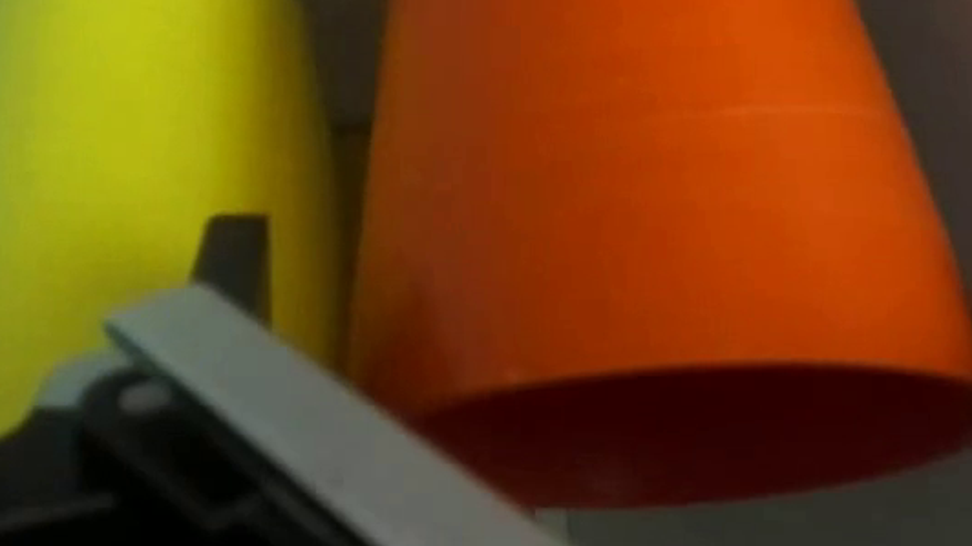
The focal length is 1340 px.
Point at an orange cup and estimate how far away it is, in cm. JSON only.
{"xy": [662, 322], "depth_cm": 13.9}
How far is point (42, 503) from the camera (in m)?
0.108
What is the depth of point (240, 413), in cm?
10.1
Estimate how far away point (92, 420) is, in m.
0.109
